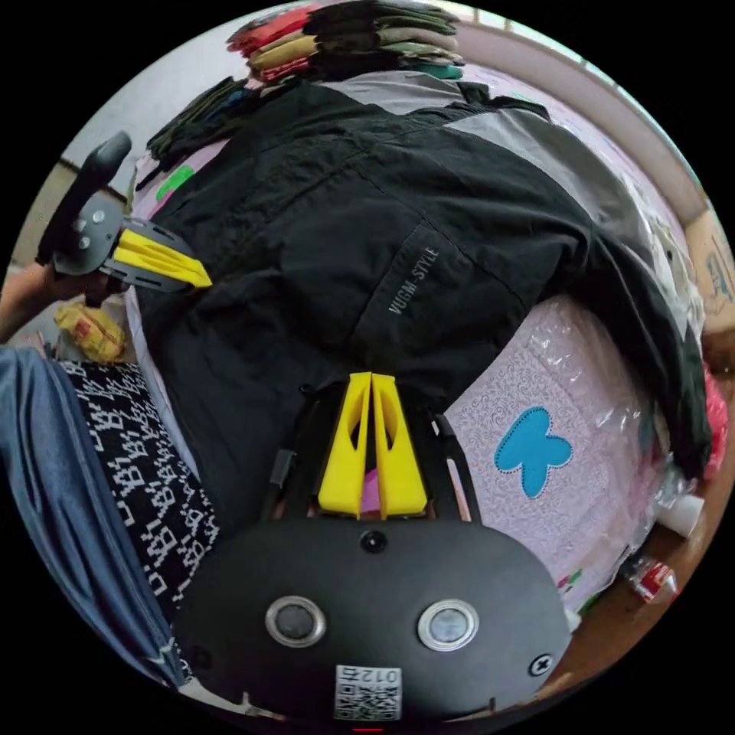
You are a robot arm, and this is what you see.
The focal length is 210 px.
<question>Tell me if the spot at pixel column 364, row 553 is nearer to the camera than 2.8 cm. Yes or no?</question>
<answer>No.</answer>
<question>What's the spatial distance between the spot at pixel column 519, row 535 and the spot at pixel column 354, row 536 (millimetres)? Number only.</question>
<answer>416</answer>
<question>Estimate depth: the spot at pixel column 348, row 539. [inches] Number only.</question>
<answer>1.7</answer>
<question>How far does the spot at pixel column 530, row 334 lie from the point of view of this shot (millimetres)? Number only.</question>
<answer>306</answer>
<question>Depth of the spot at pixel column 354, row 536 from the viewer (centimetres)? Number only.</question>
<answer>4.5</answer>
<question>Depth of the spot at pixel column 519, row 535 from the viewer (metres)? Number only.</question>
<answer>0.253</answer>
